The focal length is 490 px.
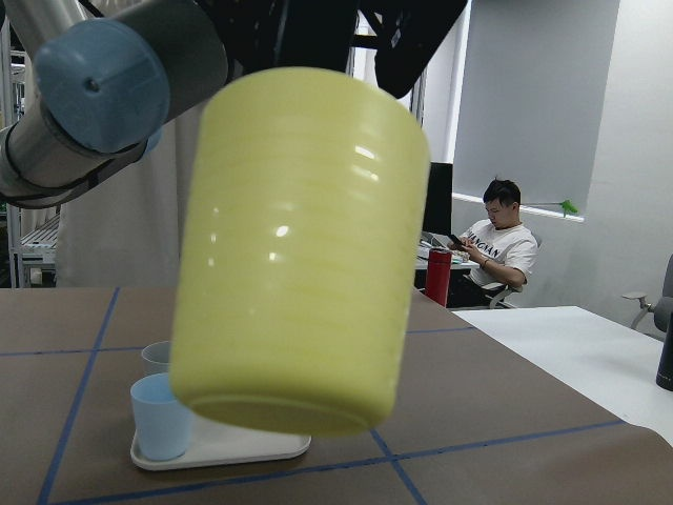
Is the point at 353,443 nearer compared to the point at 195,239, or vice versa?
the point at 195,239

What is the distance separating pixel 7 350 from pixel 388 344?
0.920 m

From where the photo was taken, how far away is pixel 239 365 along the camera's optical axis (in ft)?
0.454

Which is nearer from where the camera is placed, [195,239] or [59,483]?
[195,239]

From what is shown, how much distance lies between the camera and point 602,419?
758 mm

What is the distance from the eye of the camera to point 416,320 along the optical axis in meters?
1.155

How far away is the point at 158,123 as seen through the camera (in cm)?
34.2

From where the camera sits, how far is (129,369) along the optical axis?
0.812 m

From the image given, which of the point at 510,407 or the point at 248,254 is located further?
the point at 510,407

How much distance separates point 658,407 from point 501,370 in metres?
0.410

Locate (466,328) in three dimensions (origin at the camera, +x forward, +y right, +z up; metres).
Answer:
(1.120, 0.296, -0.179)

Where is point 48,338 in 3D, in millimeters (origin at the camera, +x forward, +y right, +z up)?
(909, -541, -164)

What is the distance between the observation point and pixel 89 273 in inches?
69.70

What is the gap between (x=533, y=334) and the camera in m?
1.423

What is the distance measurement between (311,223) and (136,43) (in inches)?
9.44

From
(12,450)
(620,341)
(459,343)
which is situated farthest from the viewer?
(620,341)

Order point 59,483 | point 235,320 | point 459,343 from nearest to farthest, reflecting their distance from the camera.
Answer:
point 235,320 → point 59,483 → point 459,343

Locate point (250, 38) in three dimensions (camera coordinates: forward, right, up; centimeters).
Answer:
(29.3, -5.2, 12.8)

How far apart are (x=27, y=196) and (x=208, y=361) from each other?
36.6 centimetres

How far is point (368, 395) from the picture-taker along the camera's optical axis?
0.144 metres

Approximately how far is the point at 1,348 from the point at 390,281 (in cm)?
93.7

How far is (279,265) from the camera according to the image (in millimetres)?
144

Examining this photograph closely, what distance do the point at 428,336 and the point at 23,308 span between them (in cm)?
87.5
